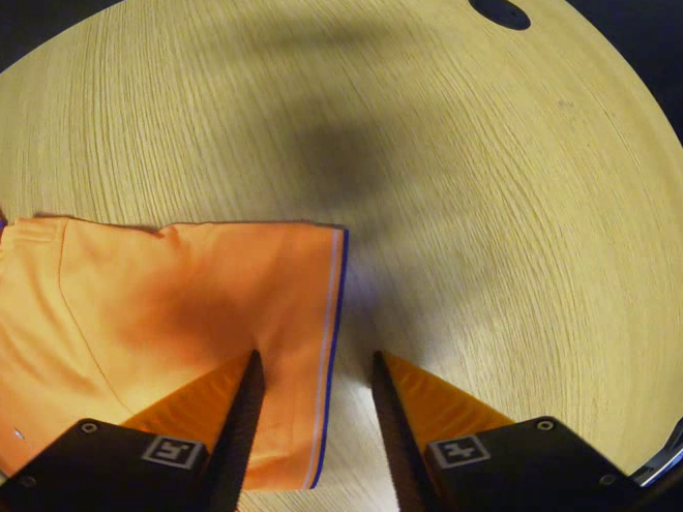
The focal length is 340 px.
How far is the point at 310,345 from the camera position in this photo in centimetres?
14.1

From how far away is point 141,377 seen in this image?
0.131 meters

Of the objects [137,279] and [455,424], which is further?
[137,279]

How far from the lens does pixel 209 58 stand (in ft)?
0.458

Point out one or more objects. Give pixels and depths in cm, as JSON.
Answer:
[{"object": "shirt", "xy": [134, 309], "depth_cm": 13.4}]

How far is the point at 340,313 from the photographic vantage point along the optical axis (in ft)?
0.467

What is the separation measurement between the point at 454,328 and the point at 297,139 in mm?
123

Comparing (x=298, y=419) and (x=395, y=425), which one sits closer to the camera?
(x=395, y=425)

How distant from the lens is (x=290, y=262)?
14.2 cm

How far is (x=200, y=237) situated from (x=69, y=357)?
4.37 inches

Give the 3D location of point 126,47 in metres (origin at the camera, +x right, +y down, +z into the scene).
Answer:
(-0.133, -0.147, 0.135)

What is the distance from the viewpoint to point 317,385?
14.0 centimetres

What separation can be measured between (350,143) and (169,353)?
0.141 meters

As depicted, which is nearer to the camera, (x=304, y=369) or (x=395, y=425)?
(x=395, y=425)

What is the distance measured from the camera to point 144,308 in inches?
5.30

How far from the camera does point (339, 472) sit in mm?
140

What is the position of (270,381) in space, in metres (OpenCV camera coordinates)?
(-0.031, 0.065, 0.139)

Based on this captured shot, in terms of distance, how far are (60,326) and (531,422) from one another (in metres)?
0.208
